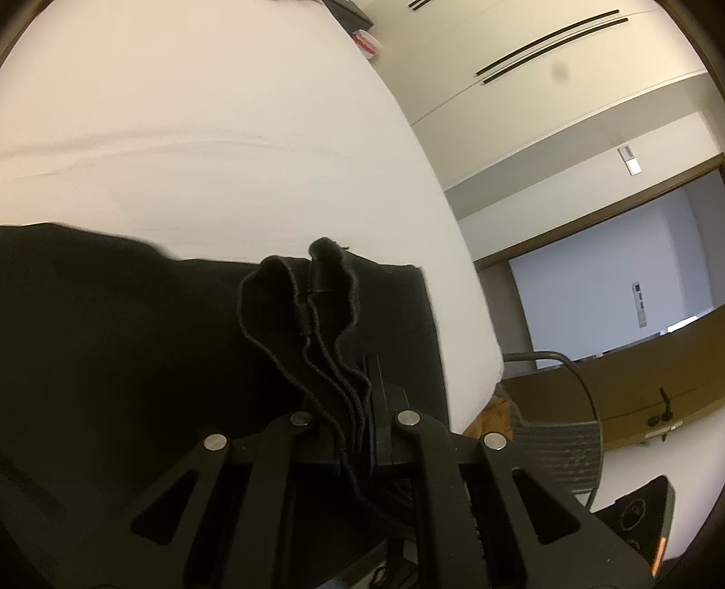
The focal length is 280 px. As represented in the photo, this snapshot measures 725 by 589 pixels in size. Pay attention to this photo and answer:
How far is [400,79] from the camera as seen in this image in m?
1.433

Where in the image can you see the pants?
[316,326]

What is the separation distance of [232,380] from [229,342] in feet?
0.068

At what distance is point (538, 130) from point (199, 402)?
1.718 metres

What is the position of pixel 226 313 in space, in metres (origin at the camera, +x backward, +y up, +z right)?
(-0.143, -0.010, -0.073)

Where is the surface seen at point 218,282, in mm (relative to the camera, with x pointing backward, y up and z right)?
(-149, 7, -82)

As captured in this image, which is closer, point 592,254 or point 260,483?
point 260,483

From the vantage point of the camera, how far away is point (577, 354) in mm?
1591

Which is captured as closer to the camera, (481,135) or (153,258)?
(153,258)

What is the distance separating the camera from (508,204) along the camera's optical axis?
5.440 feet

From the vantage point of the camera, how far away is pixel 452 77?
1255 millimetres

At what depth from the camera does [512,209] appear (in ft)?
5.371

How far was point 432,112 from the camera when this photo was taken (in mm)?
1415

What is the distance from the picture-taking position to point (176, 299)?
5.13 inches

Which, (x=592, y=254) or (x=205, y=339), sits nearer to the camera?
(x=205, y=339)

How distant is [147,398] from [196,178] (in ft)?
0.525

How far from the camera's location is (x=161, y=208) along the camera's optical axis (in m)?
0.150

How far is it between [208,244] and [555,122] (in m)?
1.673

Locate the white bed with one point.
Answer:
[203, 136]
